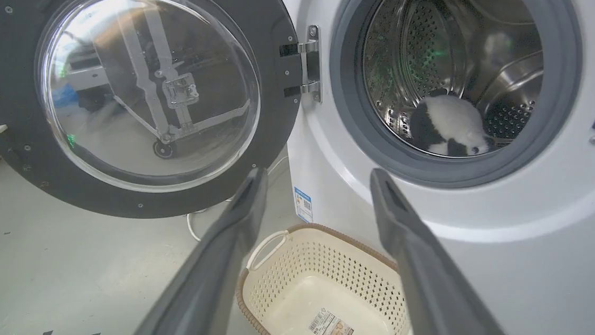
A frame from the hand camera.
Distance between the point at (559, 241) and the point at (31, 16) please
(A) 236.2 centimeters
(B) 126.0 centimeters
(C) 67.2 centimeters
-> C
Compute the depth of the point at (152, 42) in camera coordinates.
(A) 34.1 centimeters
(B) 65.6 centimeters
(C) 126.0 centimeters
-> A
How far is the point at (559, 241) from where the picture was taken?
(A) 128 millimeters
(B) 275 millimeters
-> B
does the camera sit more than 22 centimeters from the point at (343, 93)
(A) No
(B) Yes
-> B
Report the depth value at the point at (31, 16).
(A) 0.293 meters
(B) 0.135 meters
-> A
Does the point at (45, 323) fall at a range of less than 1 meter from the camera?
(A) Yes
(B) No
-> A
